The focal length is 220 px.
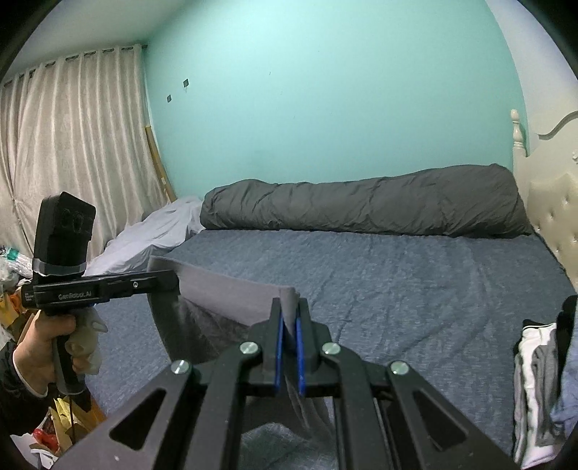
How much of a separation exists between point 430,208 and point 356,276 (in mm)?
460

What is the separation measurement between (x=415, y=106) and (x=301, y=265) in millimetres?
979

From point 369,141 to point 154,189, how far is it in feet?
6.32

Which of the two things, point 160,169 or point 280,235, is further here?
point 160,169

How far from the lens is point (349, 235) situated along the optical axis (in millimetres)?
962

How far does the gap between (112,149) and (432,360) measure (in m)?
2.43

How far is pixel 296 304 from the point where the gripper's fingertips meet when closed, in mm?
25

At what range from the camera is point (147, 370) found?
0.49 metres

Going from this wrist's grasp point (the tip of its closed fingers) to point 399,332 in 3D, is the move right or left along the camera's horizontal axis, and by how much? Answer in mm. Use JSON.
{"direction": "right", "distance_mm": 274}

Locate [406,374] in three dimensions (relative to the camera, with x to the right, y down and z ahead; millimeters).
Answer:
(41, 44, 61)

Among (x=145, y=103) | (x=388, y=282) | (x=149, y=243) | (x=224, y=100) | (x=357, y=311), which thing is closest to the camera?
(x=357, y=311)

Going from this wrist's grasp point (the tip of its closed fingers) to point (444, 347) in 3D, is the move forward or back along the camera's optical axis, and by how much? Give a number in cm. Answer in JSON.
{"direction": "forward", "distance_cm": 26.3}

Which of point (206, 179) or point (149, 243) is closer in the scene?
point (149, 243)

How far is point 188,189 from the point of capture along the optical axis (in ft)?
6.05

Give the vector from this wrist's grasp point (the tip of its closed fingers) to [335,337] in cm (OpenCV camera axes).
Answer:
(11.5, 18.6, 39.7)

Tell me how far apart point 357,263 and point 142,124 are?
2257mm

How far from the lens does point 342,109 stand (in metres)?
1.01

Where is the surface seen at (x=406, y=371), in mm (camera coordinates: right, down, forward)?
(41, 43, 62)

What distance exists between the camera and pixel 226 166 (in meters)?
1.54

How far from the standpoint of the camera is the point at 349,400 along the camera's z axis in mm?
54

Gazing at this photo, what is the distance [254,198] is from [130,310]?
2.898 feet

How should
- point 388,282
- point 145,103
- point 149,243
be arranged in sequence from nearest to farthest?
point 388,282 → point 149,243 → point 145,103

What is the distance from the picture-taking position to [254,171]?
145.0cm

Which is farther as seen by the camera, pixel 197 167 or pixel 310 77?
pixel 197 167

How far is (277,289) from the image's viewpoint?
0.374 feet

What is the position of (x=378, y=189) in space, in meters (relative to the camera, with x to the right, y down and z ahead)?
(0.411, -0.279, 0.953)

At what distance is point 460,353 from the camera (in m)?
0.36
